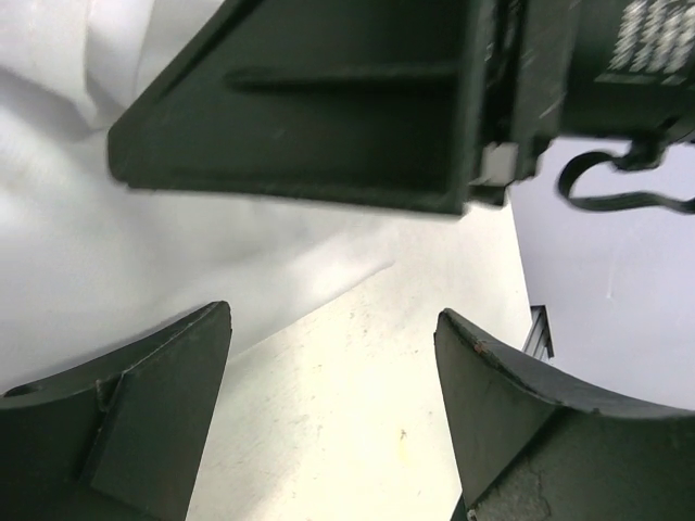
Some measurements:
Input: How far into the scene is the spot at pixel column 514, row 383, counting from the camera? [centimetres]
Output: It's roughly 8.1 cm from the lens.
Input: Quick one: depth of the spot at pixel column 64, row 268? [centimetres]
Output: The spot at pixel column 64, row 268 sits about 13.5 cm away.
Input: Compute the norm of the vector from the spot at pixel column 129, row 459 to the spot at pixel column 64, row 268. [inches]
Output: Around 3.1 in, point to point.
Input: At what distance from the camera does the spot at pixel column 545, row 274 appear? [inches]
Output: Maybe 26.8 in.
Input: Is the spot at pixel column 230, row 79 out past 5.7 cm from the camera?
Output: Yes
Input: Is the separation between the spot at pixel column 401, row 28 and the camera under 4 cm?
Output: No
